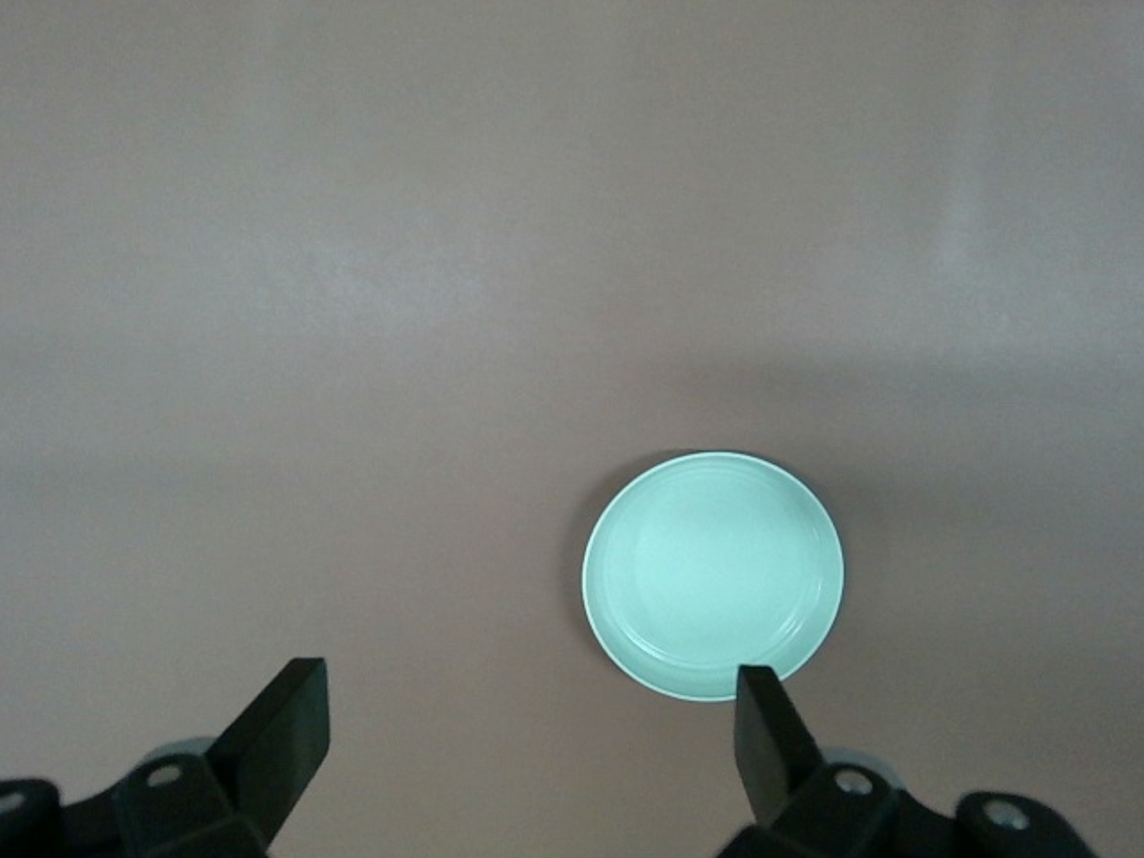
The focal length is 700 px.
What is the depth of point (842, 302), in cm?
52.0
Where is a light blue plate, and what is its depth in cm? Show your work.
Pixel: (712, 562)
Endpoints: (590, 623), (832, 526)
Size in pixels = sqrt((832 - 590)**2 + (623 - 526)**2) = 261 px
Real size ~ 20.0 cm
Depth = focal length * real size / size in pixels = 700 * 20.0 / 261 = 53.6 cm
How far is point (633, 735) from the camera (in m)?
0.577
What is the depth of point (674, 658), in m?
0.558
